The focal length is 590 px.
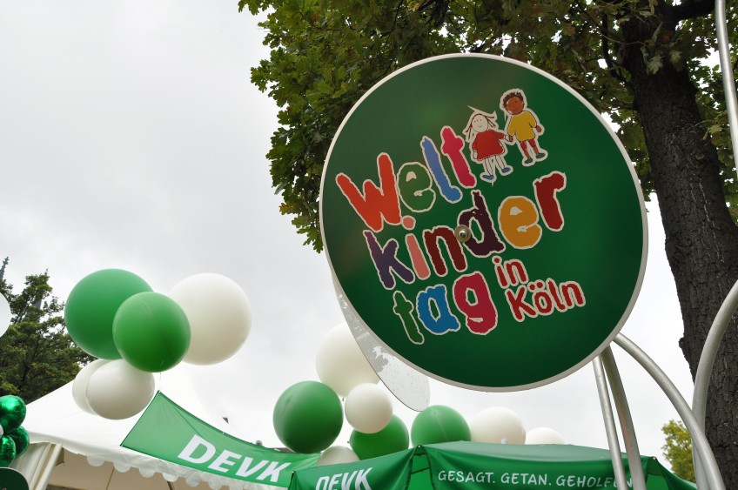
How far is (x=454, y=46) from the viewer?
3.92 m

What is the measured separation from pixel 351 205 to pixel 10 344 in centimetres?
2758

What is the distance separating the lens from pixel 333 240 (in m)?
2.29

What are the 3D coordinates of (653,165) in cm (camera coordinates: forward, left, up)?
(328, -159, 44)

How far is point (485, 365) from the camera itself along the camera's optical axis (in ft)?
6.88

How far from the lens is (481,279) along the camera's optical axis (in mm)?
2084

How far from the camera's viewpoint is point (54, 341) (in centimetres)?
2641

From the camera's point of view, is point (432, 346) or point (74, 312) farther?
point (74, 312)

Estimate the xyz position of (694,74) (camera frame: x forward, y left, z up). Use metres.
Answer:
(4.79, -2.66, 1.39)

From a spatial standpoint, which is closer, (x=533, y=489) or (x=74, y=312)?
(x=533, y=489)

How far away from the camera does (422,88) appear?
7.07ft

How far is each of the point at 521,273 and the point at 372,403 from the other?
3.84m

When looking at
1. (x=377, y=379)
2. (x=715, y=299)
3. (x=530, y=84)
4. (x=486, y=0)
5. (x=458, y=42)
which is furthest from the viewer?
(x=377, y=379)

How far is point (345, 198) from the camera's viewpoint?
2.27 meters

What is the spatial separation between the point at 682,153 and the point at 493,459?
2124mm

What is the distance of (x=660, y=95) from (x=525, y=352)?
84.4 inches

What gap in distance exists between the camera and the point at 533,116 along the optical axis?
203cm

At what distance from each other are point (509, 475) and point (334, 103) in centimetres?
260

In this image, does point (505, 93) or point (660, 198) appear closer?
point (505, 93)

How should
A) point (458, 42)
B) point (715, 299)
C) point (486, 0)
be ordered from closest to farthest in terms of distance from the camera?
point (715, 299), point (486, 0), point (458, 42)

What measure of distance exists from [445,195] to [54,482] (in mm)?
7309

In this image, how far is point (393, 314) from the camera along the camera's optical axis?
87.0 inches

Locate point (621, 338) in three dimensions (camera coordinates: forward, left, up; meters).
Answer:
(2.65, -1.14, -0.43)
